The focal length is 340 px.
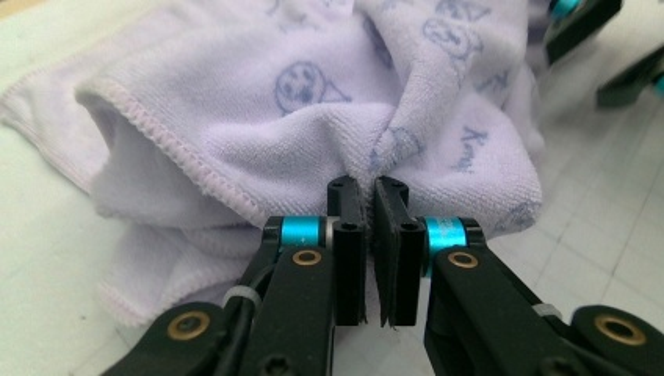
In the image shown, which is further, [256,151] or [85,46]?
[85,46]

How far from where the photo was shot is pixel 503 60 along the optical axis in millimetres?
145

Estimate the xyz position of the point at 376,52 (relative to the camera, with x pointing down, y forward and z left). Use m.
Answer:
(-0.060, 0.151, -0.021)

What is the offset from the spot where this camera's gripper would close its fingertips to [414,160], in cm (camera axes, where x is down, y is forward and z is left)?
(-1.6, 0.9, -1.9)

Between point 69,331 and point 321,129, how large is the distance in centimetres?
12.7

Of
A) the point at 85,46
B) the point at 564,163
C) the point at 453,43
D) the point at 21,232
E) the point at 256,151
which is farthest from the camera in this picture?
the point at 85,46

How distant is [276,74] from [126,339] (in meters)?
0.117

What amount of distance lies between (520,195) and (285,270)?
3.12 inches

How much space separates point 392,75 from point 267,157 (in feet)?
0.242

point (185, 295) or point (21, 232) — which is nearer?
point (185, 295)

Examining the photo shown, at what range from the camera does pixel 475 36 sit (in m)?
0.136

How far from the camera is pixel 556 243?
0.154 meters

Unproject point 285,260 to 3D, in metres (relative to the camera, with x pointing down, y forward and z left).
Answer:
(0.015, 0.070, 0.009)

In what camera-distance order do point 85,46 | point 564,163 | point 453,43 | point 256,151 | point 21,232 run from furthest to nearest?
point 85,46 > point 564,163 > point 21,232 > point 453,43 > point 256,151

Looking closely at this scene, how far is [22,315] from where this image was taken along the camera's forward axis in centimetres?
13.6

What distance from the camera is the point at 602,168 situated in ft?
0.589

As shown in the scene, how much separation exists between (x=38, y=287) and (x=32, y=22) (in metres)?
0.216

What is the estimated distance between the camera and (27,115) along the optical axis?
196 millimetres

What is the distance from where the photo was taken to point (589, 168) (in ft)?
0.589

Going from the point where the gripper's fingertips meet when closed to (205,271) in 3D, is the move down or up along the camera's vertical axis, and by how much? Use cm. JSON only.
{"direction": "down", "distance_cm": 2.4}

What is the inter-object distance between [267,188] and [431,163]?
0.197 feet

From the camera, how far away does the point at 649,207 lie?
0.544 feet

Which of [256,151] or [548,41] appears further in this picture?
[548,41]

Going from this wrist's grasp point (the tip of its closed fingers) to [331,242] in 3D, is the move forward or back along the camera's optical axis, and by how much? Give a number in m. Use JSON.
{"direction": "back", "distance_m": 0.029}

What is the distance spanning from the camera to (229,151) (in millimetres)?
103

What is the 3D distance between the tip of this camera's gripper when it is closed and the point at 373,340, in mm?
56

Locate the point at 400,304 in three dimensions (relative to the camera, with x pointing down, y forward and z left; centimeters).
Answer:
(2.9, 8.3, -1.7)
